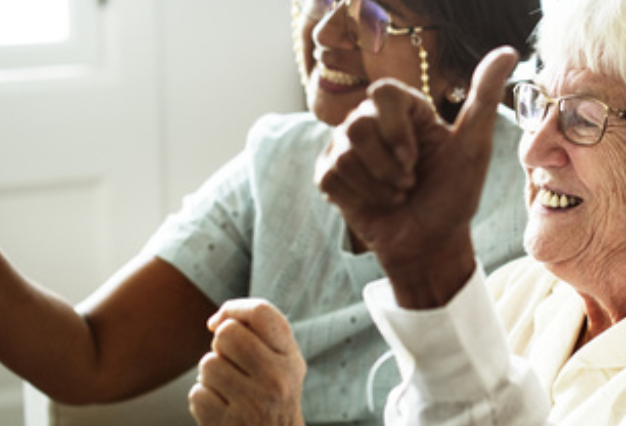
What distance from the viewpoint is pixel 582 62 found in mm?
1644

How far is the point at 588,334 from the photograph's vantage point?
171 cm

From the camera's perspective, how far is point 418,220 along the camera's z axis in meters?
1.09

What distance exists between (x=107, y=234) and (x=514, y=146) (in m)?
1.27

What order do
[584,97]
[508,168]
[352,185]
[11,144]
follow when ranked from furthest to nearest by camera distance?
[11,144], [508,168], [584,97], [352,185]

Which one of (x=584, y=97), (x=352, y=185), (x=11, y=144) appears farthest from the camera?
(x=11, y=144)

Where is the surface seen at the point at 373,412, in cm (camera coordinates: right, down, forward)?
(8, 26, 211)

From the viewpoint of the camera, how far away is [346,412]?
212cm

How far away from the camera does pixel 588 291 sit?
1.65m

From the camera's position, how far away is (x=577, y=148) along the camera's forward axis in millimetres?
1627

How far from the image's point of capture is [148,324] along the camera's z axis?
2.21 metres

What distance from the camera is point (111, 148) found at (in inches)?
124

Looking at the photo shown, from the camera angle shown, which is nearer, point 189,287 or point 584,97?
point 584,97

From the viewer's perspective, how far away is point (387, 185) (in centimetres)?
108

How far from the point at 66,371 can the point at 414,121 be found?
120 centimetres

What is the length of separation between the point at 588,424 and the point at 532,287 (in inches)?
10.8

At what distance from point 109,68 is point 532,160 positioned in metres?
1.62

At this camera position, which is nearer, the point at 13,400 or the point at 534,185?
the point at 534,185

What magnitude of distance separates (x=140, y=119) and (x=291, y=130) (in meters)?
0.97

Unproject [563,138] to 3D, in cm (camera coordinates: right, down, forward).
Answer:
(26, -8, 163)

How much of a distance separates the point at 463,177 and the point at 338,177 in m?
0.08

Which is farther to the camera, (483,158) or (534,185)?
(534,185)

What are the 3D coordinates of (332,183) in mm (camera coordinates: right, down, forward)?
(13, -20, 1089)
